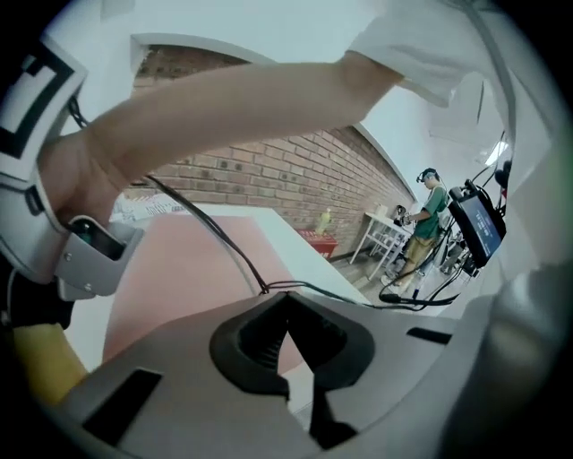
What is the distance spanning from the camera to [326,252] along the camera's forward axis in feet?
3.42

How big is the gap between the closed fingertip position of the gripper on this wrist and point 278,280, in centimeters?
7.9

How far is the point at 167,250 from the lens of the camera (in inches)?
6.47

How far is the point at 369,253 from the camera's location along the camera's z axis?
7.111 feet

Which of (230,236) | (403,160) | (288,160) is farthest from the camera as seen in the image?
(403,160)

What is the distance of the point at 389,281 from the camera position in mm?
1527

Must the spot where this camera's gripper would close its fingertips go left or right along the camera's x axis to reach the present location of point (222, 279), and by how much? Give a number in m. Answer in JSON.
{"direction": "left", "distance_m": 0.087}

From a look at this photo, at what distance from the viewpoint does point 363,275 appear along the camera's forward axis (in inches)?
62.38

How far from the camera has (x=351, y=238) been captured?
168.6 centimetres

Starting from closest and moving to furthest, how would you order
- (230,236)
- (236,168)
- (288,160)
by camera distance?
(230,236) → (236,168) → (288,160)

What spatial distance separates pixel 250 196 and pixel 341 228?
42.62 inches

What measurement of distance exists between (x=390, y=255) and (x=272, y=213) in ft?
7.88

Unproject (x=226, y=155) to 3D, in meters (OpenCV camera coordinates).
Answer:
(-0.291, -0.364, 0.596)

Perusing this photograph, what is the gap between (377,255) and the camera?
7.116 ft

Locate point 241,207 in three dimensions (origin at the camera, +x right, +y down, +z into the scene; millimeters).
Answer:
(-184, -88, 556)

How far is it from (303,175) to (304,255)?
0.68 meters

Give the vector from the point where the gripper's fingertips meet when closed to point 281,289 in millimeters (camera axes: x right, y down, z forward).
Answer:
(-12, 29, 62)

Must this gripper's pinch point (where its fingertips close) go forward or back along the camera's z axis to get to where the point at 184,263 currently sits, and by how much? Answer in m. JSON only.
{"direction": "forward", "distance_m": 0.048}

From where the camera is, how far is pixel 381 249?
2238 mm

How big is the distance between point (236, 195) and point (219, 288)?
664 millimetres

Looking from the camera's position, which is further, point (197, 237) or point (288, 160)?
point (288, 160)

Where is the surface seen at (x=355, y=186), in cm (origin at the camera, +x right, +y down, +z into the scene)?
(71.4, -42.2, 122.4)

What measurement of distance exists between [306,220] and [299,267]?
0.81 meters

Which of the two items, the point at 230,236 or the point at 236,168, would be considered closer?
the point at 230,236

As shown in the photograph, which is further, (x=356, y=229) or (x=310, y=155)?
(x=356, y=229)

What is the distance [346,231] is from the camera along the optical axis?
152.4 cm

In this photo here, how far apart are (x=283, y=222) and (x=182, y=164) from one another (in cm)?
55.1
